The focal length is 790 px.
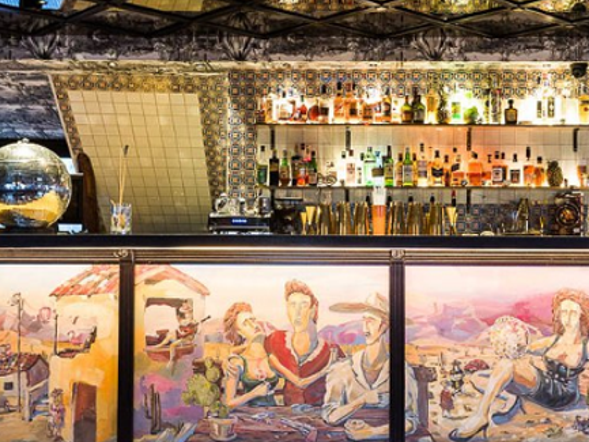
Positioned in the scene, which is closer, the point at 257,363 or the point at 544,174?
the point at 257,363

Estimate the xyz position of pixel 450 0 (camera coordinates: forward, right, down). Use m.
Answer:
(7.45, 1.50, -2.11)

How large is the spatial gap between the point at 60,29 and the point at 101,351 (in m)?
4.96

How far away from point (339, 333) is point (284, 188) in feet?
13.2

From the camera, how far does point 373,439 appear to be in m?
3.48

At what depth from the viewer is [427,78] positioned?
7564 mm

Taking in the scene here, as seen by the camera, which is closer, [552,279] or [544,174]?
[552,279]

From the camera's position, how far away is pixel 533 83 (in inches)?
290

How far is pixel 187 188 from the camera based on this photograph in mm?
8327

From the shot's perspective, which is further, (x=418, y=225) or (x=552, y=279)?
(x=418, y=225)

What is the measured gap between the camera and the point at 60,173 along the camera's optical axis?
3774 millimetres

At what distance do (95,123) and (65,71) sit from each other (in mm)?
576

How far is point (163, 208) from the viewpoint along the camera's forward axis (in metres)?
8.47

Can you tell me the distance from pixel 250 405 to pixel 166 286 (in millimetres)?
643

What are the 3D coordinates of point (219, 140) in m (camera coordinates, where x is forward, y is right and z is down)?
(7.93, -0.72, -0.79)

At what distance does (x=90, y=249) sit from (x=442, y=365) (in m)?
1.63

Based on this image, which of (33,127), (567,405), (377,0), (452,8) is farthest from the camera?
(33,127)

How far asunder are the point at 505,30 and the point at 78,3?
406 centimetres

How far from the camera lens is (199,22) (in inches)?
284

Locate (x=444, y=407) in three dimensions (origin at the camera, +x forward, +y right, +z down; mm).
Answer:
(3449, 667, 830)

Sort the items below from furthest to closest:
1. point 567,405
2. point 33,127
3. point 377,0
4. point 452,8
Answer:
point 33,127 > point 452,8 > point 377,0 > point 567,405

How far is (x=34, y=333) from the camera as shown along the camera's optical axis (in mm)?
3568

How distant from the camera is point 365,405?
347 centimetres
